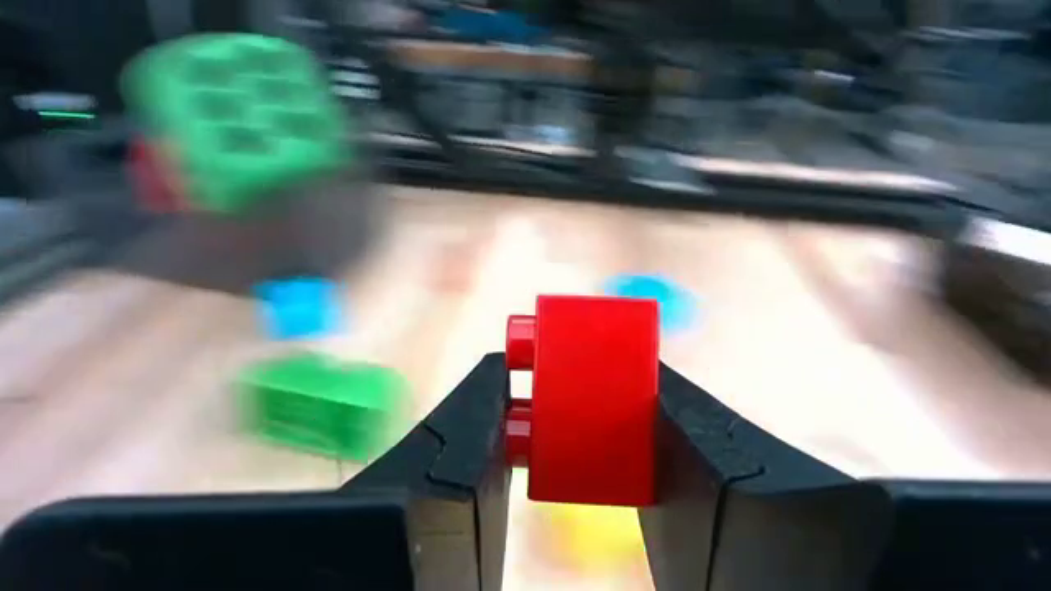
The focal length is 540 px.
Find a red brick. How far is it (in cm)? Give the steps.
Pixel: (587, 399)
Edges: (580, 502), (584, 295)
Size in the image = √((584 - 580)² + (502 - 295)²) = 207 px
Physical size ≈ 3.3 cm
Depth = focal length · physical size / size in the image = 540 · 3.3 / 207 = 8.6 cm
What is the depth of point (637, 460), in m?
0.083
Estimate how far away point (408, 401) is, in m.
0.272
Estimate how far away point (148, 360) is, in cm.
28.8
